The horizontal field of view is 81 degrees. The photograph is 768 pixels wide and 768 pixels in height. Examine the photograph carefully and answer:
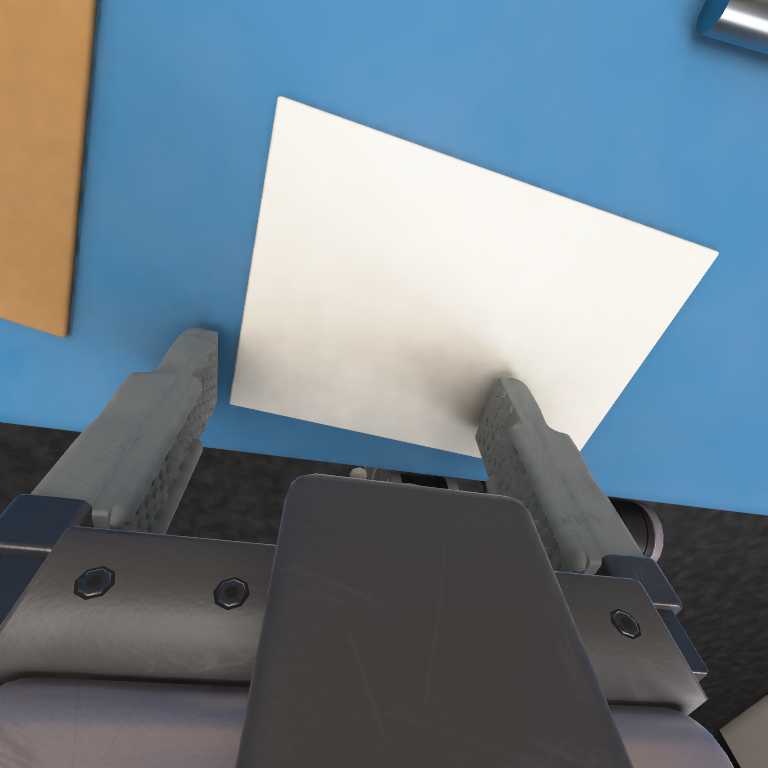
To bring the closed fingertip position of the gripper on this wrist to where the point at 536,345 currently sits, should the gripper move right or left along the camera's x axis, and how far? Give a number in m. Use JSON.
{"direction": "right", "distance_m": 0.062}

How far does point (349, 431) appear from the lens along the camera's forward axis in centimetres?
17.6

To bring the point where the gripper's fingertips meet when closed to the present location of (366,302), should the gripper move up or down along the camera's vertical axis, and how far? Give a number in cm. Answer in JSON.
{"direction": "up", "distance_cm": 2.8}

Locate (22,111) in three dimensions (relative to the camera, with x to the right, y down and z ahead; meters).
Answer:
(-0.091, -0.068, 0.113)

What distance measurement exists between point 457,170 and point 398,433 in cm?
9.4

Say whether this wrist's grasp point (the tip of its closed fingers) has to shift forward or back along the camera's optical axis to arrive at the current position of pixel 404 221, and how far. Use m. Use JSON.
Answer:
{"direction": "back", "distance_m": 0.026}

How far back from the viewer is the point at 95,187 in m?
0.126

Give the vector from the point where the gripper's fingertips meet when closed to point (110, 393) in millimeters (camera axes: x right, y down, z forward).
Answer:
(-89, 2, 4)

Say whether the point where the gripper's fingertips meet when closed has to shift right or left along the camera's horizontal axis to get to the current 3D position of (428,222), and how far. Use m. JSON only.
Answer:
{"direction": "right", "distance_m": 0.022}

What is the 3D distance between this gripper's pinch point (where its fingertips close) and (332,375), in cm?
1.0

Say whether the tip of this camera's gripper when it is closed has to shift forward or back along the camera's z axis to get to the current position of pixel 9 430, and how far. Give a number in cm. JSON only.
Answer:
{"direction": "forward", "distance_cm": 88.5}

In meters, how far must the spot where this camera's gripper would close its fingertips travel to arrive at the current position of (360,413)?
0.015

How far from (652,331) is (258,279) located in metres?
0.134

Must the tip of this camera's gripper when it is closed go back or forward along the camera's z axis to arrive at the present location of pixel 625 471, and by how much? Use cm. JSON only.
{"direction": "forward", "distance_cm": 3.7}

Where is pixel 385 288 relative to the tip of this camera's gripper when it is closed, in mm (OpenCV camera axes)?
(10, -32, -15)

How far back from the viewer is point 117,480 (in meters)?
0.087

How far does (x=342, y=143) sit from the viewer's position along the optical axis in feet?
0.396

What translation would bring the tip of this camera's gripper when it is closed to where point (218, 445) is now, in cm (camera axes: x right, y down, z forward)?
(-5.7, 2.3, 2.1)

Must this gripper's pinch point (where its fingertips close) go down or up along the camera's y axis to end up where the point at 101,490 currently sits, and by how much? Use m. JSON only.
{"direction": "down", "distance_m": 0.018}

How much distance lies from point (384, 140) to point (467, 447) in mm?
114
